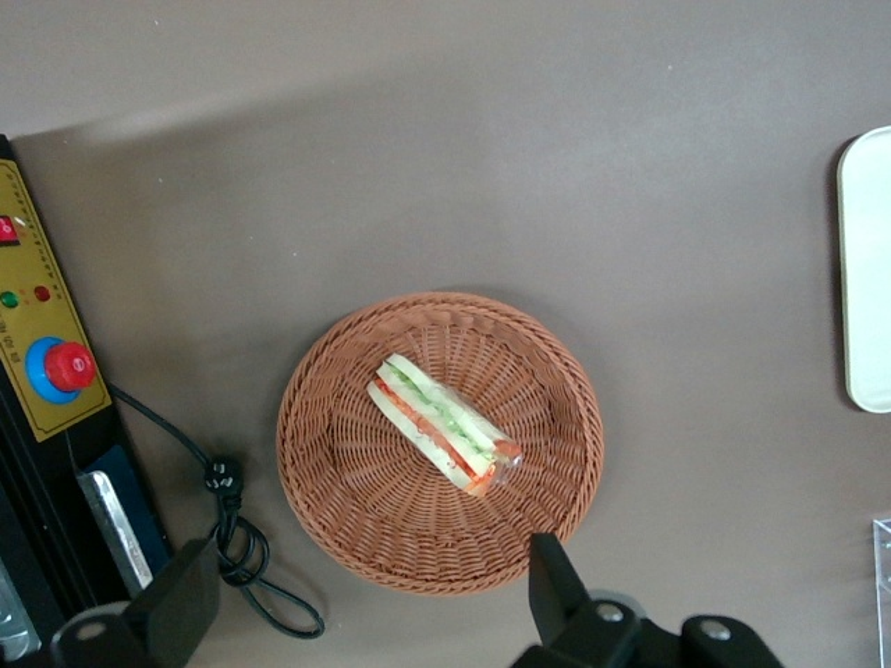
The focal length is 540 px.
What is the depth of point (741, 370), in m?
0.52
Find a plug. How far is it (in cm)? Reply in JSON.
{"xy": [224, 476], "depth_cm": 51.7}
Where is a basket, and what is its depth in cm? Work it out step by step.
Location: (348, 500)
Opposite edges: (276, 443), (604, 443)
Apparent span = 604 - 276 = 328 px
Physical span ≈ 29.2 cm
Distance from the camera = focal length · physical span / apparent span = 540 · 29.2 / 328 = 48.1 cm
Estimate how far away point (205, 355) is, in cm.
52.0
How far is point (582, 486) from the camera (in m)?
0.49
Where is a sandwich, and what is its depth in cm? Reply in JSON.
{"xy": [442, 440], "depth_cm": 42.9}
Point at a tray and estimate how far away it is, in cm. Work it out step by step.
Location: (869, 265)
Opposite edges: (863, 134), (863, 409)
Apparent span = 409 - 134 = 275 px
Physical span ≈ 25.8 cm
Distance from the camera = focal length · physical span / apparent span = 540 · 25.8 / 275 = 50.7 cm
